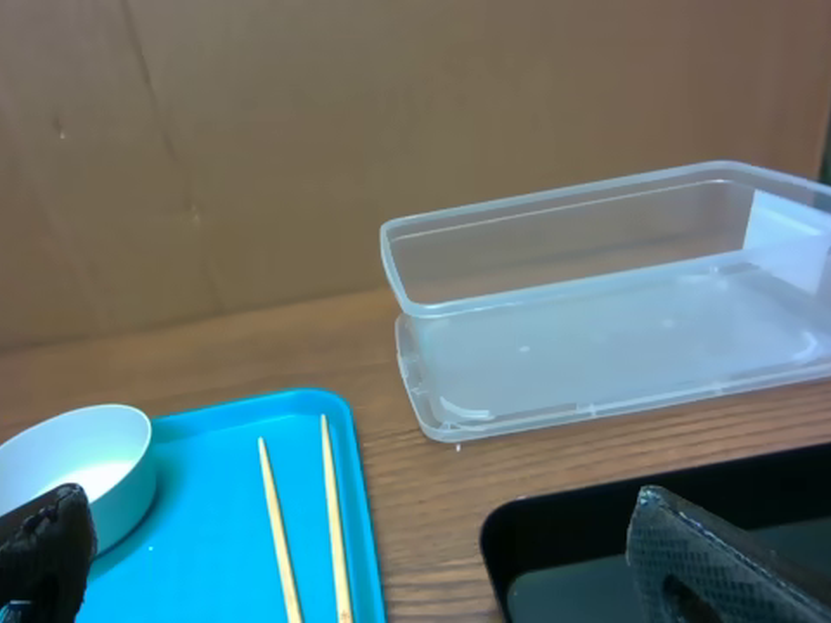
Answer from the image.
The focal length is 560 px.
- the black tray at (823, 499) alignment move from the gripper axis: Right: 22.9 centimetres / down: 12.9 centimetres.
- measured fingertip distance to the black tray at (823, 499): 29.8 centimetres.
